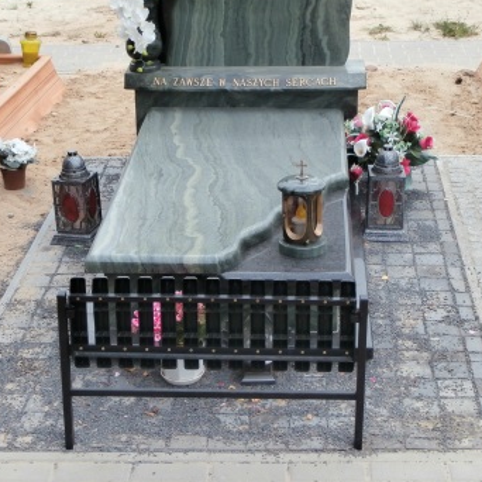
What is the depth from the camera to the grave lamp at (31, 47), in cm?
625.7
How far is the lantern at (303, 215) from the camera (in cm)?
366.5
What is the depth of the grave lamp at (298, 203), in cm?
366.5
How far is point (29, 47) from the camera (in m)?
6.203
